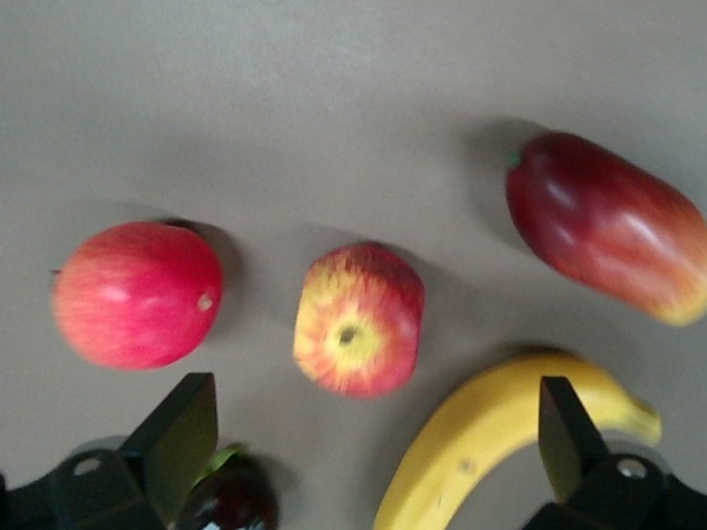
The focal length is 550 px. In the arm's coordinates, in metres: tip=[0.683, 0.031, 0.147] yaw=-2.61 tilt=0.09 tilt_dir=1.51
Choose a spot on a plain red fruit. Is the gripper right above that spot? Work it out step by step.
Plain red fruit: at (136, 293)
Going straight down, the gripper lands at: (400, 295)
Error right in the image ≈ -0.123 m
Error up in the image ≈ 0.005 m
Image right, in the arm's axes = (cos(yaw), sin(yaw)) = (cos(-2.61), sin(-2.61)) = (-0.862, -0.507)
Image up, in the arm's axes = (-sin(yaw), cos(yaw)) = (0.507, -0.862)
Move = error right × image right + error up × image up = -0.123 × (-0.862, -0.507) + 0.005 × (0.507, -0.862) = (0.109, 0.058) m
Target = tip + move = (0.683, 0.031) + (0.109, 0.058) = (0.792, 0.089) m
Distance to move = √(0.109² + 0.058²) = 0.123 m
Lined up (within 0.02 m)? 0.123 ≥ 0.02, so no
